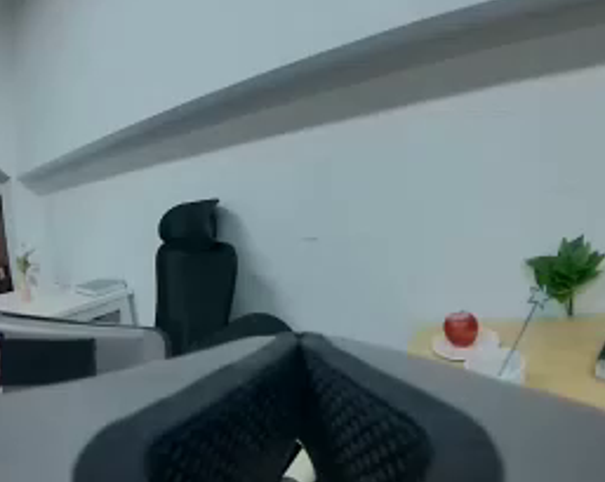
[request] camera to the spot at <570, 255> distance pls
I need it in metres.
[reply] 0.750 metres.
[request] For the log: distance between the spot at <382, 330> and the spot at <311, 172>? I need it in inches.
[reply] 20.6 inches.
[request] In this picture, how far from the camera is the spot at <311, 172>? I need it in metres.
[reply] 1.083 metres.
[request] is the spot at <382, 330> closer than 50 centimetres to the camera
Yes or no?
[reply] No.
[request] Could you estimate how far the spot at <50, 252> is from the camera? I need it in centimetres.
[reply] 230.6 centimetres.
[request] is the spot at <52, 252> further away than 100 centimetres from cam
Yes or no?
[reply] Yes.
